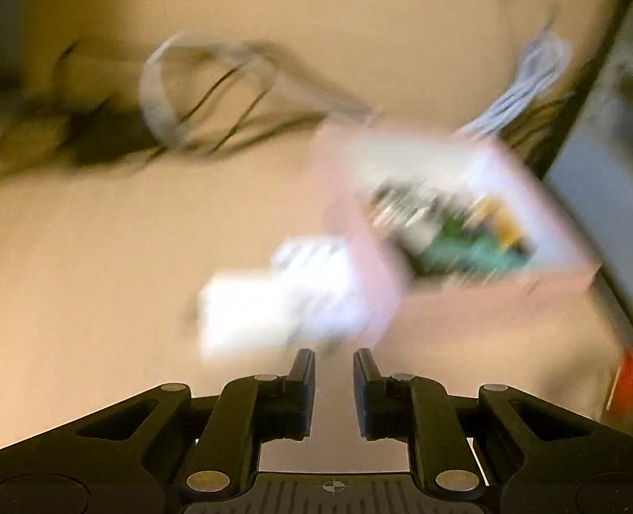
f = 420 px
**Question:** What's the depth of point (225, 336) in this frame?
**Answer:** about 25.2 cm

**Question:** When you look at this picture and think about how far things are from the camera, which would you say is nearer, point (451, 475) or point (281, 71)?
**Answer:** point (451, 475)

**Question:** Give me the difference in range between the box at (472, 288) and point (269, 403), the first being farther.
**Answer:** about 15.8 cm

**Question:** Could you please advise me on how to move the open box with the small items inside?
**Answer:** Keep it level so nothing spills.

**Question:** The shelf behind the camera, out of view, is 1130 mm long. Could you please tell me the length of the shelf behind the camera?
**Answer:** 1130 mm

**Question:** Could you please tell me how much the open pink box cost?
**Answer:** The photo can't show its price.

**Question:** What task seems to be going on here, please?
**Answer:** A gripper seems to be approaching the white items beside an open box, perhaps to pick them up.

